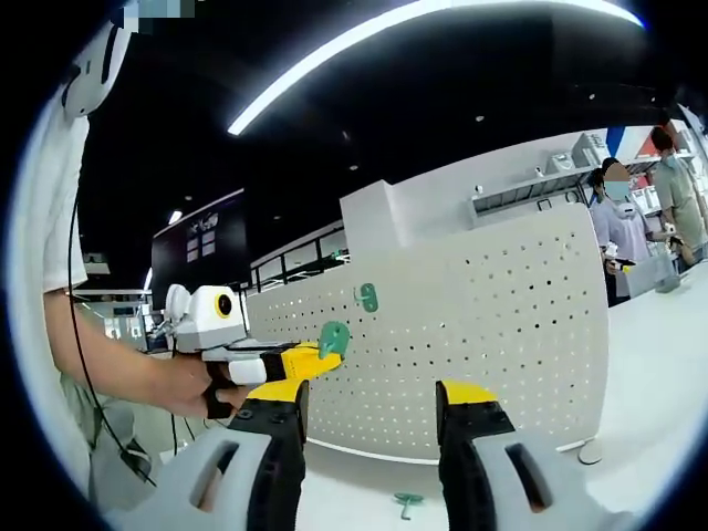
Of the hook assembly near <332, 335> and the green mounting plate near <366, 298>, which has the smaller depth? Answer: The hook assembly sits closer.
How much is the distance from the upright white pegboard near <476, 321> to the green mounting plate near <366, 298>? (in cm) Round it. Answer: Around 17 centimetres.
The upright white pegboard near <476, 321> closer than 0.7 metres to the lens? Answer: Yes.
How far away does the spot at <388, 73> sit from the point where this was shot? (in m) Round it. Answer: Maybe 1.57 metres.
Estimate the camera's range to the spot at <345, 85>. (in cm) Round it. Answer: I'd estimate 166 centimetres.
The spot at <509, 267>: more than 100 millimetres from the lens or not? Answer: Yes.
